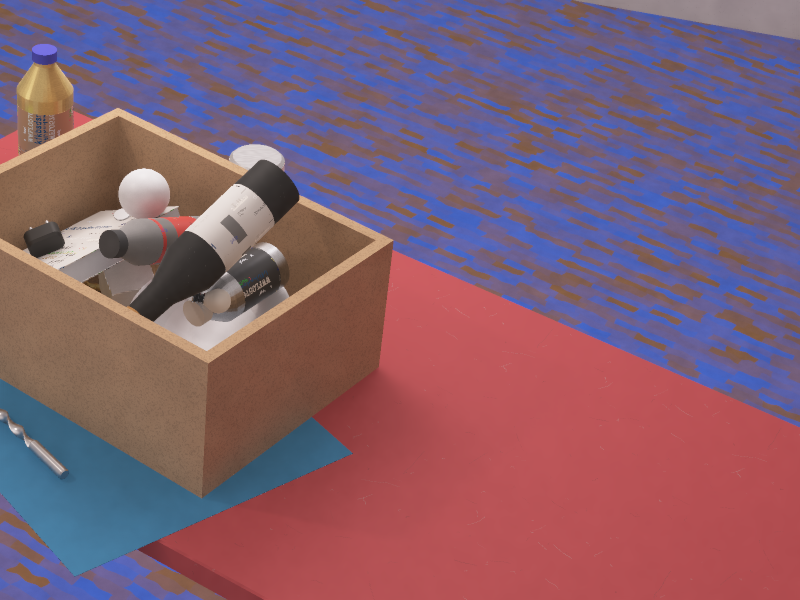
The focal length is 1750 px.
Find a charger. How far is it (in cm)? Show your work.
Position in the image: (44, 239)
Endpoints: (27, 245), (60, 232)
Size in the image = √((60 − 27)² + (245 − 232)²) = 35 px
Real size ≈ 3.7 cm
Depth = focal length × real size / size in the image = 1750 × 3.7 / 35 = 185.0 cm
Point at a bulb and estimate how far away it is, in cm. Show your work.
Position in the image: (214, 300)
Endpoints: (192, 301), (230, 301)
Size in the image = 230 − 192 = 38 px
Real size ≈ 4.0 cm
Depth = focal length × real size / size in the image = 1750 × 4.0 / 38 = 184.2 cm
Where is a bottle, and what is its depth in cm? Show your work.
Position in the image: (143, 239)
Endpoints: (148, 218), (151, 264)
Size in the image = √((151 − 148)² + (264 − 218)²) = 46 px
Real size ≈ 4.9 cm
Depth = focal length × real size / size in the image = 1750 × 4.9 / 46 = 186.4 cm
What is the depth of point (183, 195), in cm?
202.1
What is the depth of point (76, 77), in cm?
437.4
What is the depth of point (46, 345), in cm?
180.6
